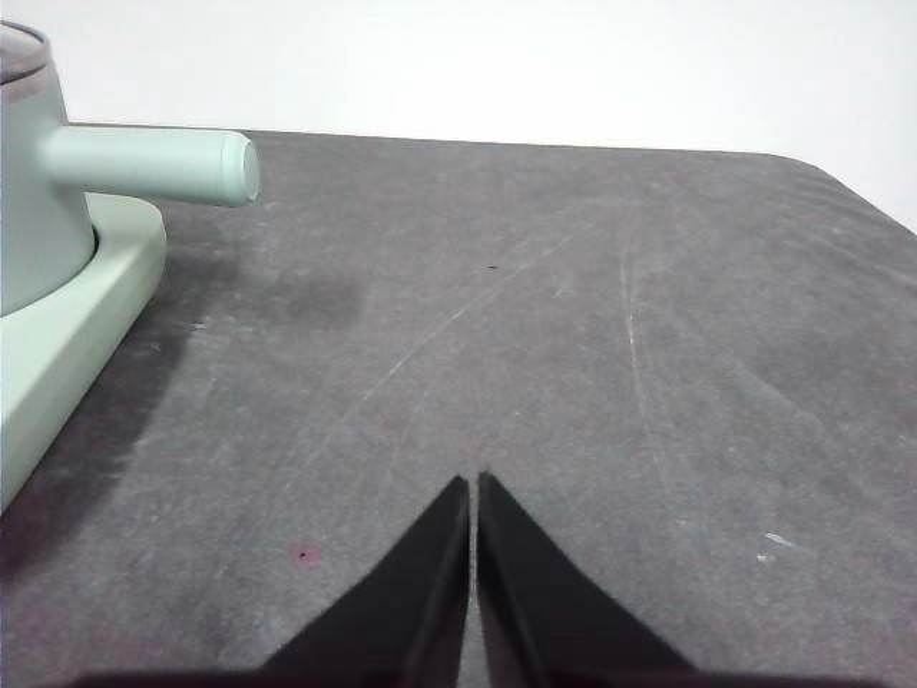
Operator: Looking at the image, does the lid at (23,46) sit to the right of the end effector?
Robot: nope
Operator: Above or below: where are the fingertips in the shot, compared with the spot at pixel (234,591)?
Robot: above
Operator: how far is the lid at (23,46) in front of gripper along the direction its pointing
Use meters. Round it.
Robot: around 0.19 m
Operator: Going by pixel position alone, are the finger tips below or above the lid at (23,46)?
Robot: below
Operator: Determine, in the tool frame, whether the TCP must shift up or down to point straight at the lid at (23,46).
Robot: up
